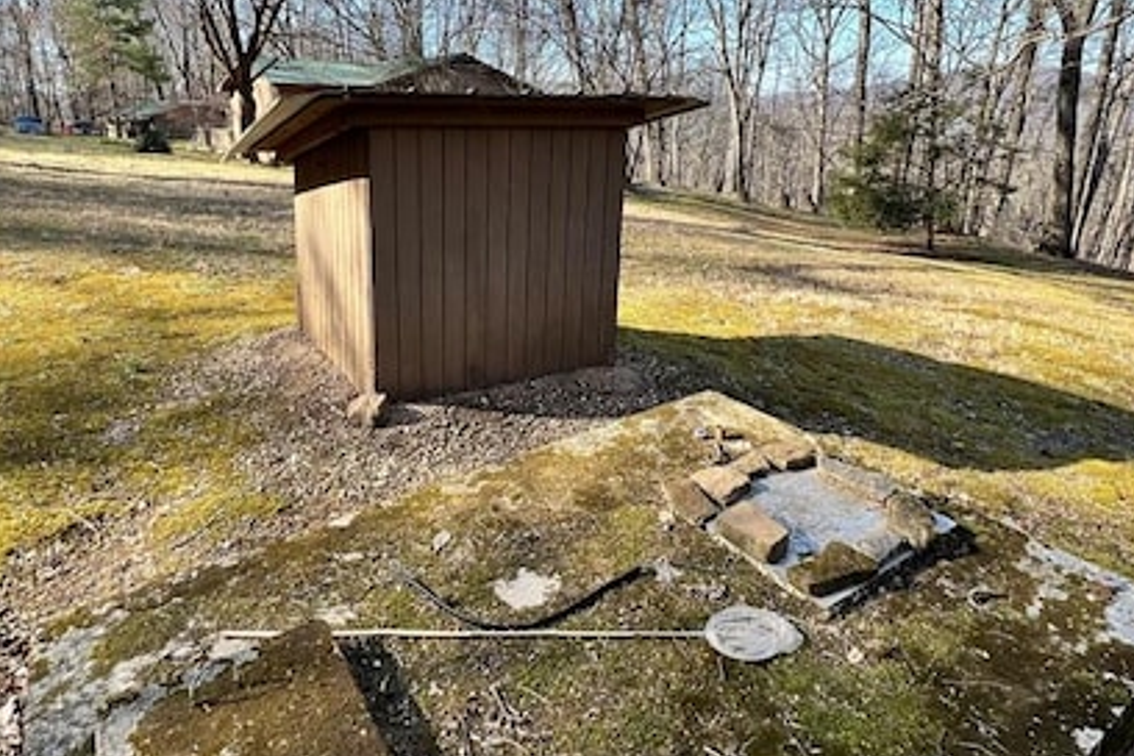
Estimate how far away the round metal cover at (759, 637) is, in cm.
175.6
